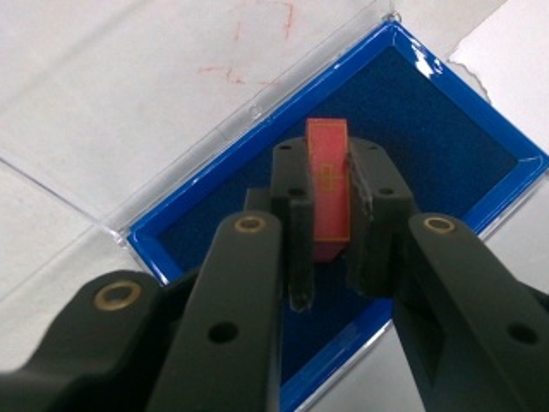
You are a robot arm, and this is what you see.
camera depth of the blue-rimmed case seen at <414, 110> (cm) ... 13.7
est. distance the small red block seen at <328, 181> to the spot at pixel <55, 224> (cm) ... 11.5
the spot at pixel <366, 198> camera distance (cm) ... 8.9
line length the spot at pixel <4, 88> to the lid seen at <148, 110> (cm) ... 6.8
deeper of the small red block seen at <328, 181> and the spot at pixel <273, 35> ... spot at pixel <273, 35>
